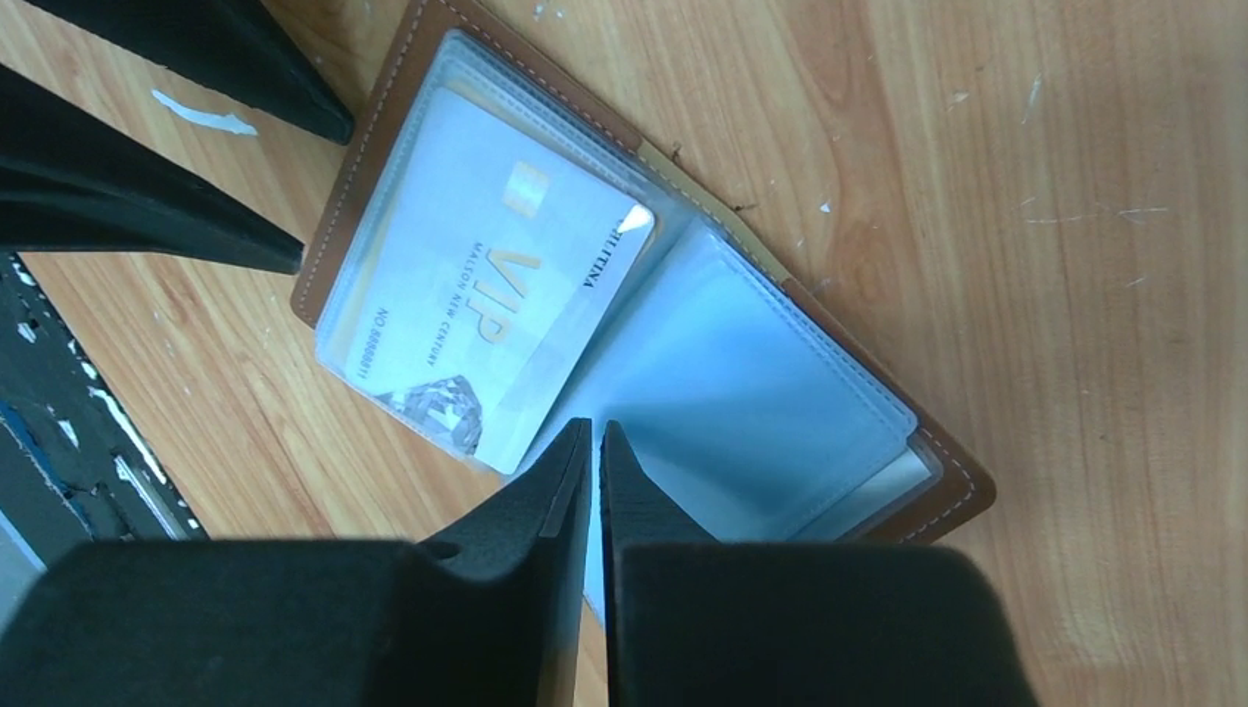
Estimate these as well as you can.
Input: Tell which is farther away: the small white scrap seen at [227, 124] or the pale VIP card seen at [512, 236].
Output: The small white scrap
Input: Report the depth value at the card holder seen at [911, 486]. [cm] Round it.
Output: Approx. 13 centimetres
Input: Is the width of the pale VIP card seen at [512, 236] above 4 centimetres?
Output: Yes
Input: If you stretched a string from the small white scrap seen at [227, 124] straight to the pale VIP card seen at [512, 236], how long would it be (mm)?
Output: Approx. 94 millimetres
